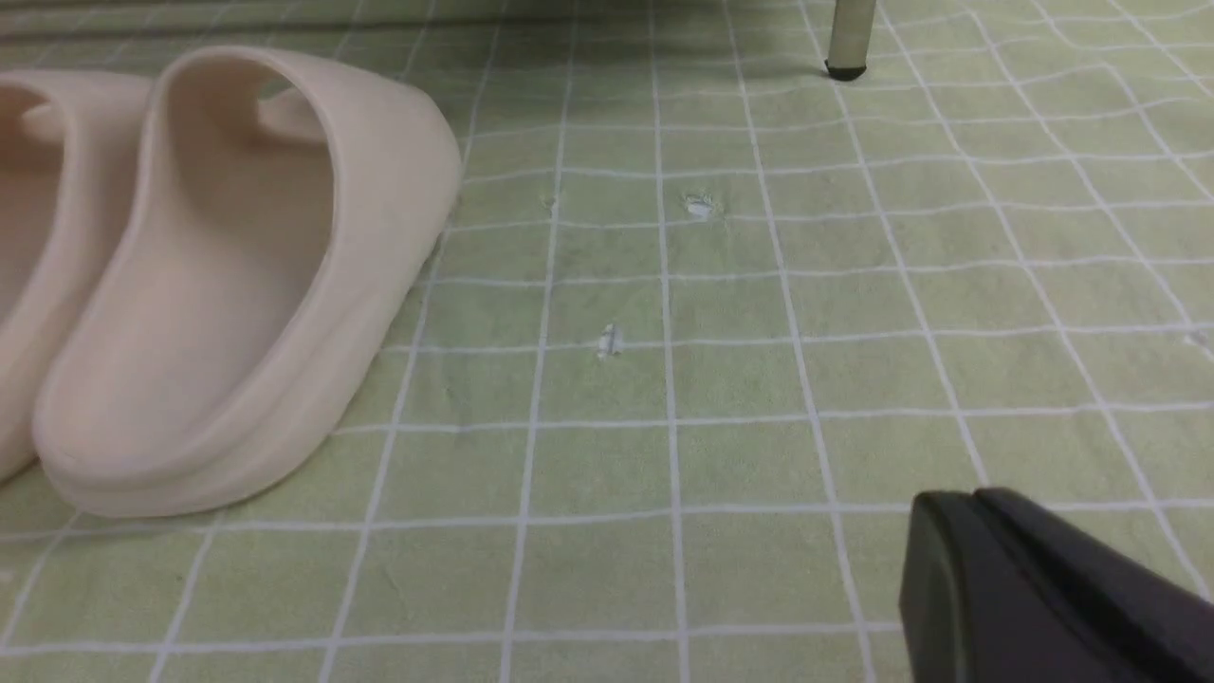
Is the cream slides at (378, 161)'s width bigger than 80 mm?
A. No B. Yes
B
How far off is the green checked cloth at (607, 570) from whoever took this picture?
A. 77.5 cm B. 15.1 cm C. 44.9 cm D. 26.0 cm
D
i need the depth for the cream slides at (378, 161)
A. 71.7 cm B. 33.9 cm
B
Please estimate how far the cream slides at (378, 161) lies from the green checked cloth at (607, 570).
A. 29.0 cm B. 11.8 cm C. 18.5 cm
C
